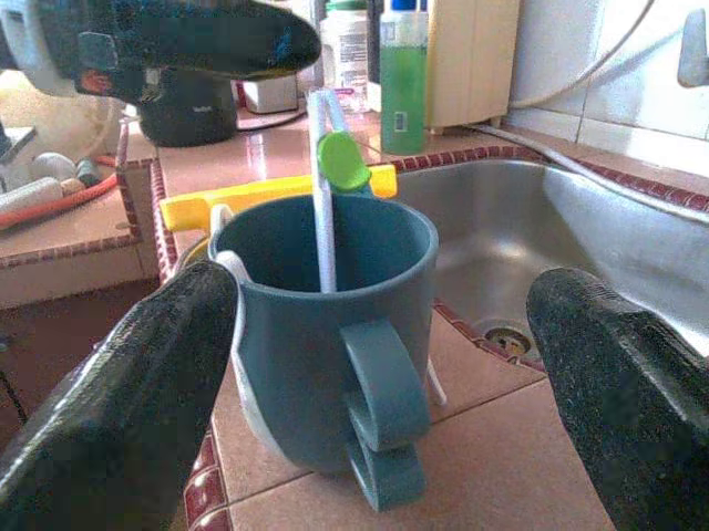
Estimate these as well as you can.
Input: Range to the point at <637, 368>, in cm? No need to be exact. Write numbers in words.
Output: Six centimetres
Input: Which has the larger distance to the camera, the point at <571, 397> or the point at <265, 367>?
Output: The point at <265, 367>
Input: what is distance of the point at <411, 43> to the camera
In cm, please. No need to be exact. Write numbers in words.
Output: Fifty-three centimetres
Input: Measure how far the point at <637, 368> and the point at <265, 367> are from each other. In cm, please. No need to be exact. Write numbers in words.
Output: Eleven centimetres
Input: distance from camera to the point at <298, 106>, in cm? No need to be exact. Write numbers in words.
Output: Ninety-three centimetres
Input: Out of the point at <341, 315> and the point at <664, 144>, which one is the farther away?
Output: The point at <664, 144>
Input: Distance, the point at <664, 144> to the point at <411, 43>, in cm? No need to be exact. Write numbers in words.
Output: Thirty-two centimetres
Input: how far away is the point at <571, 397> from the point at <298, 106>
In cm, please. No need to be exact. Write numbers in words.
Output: Ninety-three centimetres
